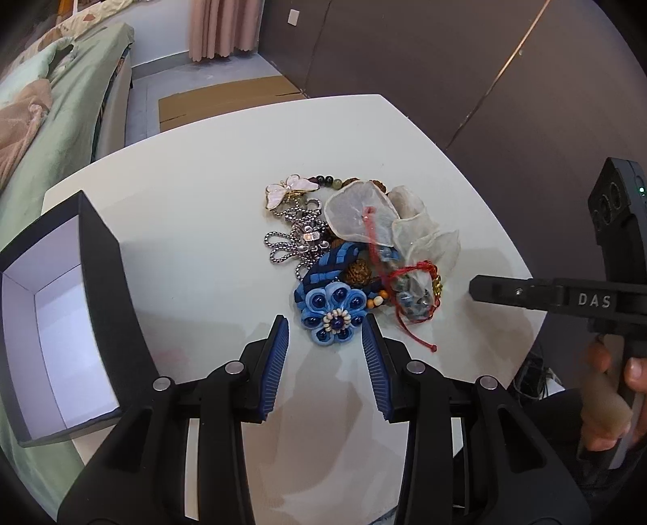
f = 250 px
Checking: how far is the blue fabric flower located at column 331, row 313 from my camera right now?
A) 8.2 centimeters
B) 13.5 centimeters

B

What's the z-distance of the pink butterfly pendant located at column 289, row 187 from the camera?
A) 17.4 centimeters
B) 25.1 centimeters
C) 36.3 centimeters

A

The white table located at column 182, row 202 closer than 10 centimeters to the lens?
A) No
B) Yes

A

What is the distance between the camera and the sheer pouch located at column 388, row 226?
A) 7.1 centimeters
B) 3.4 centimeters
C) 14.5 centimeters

C

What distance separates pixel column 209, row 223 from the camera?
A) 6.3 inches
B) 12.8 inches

A

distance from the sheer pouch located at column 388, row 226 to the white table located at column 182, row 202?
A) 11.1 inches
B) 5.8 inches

B

